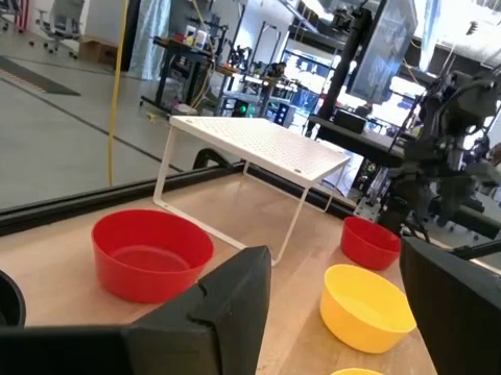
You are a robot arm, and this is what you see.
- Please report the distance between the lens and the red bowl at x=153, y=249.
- 15.5 inches.
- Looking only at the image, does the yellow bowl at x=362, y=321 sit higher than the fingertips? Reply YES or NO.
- NO.
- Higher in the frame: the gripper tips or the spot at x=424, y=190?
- The spot at x=424, y=190.
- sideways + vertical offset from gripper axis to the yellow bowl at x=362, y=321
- 2.1 inches right, 7.5 inches down.
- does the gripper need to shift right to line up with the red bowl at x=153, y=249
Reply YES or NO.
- NO.
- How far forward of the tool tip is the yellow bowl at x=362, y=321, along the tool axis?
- 7.3 inches.
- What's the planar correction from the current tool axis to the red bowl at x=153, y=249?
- 7.2 inches left, 5.6 inches down.
